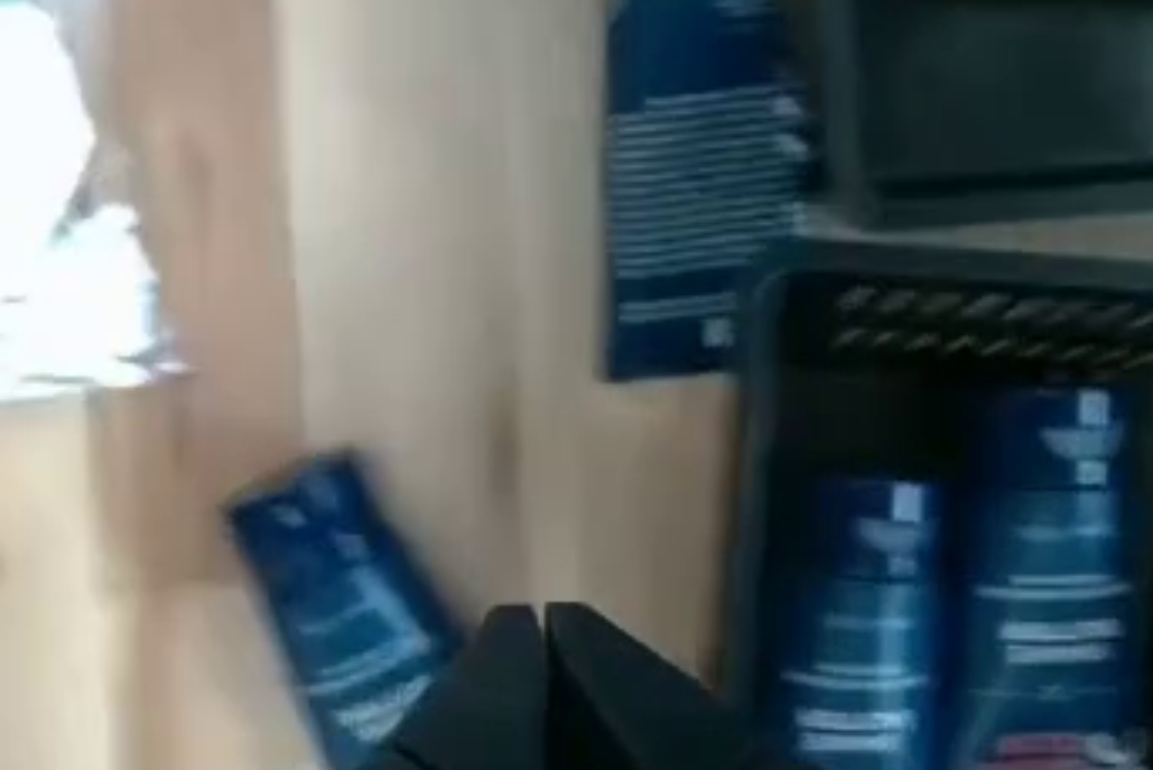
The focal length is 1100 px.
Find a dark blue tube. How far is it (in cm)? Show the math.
Location: (337, 630)
Edge pixels: (280, 647), (422, 564)
Size in pixels = sqrt((422 - 280)**2 + (647 - 564)**2) = 164 px
True size ~ 3.0 cm
Distance = focal length * true size / size in pixels = 1100 * 3.0 / 164 = 20.1 cm
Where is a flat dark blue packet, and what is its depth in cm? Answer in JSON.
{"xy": [697, 132], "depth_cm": 19.6}
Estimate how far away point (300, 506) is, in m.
0.20
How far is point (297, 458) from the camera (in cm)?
21.6
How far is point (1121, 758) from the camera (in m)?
0.20
